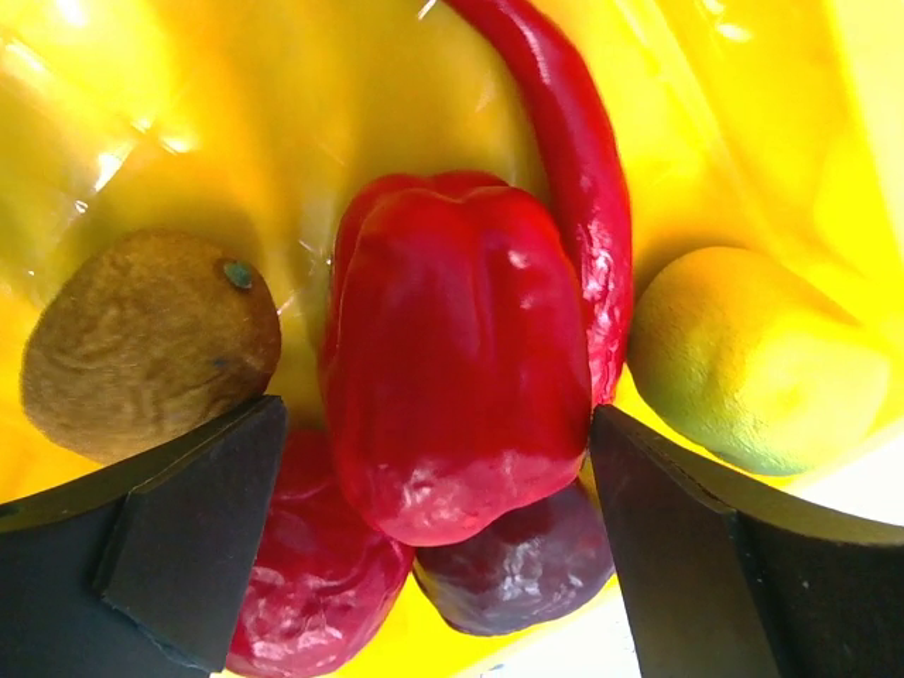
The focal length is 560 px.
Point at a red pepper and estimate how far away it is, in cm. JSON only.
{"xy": [456, 375], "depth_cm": 11.8}
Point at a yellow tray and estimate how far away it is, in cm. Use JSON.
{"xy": [714, 81], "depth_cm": 14.6}
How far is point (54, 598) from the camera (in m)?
0.065
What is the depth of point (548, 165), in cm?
13.7
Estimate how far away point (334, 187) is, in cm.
14.7
